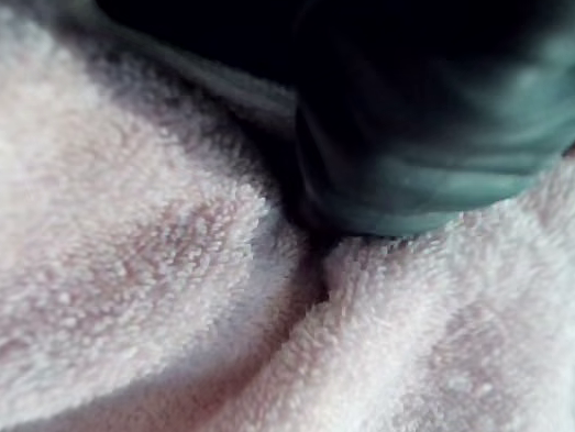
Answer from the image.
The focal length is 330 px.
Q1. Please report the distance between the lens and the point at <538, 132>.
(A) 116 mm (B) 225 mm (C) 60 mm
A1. (C)

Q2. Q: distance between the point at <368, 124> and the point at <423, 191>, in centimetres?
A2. 2.0 cm

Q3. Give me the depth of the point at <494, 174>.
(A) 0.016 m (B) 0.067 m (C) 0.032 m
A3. (B)

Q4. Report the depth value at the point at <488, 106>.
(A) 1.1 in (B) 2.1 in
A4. (B)

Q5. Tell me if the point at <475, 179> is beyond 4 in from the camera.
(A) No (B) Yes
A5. (A)

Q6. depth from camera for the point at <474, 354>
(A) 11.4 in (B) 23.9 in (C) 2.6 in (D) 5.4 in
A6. (C)

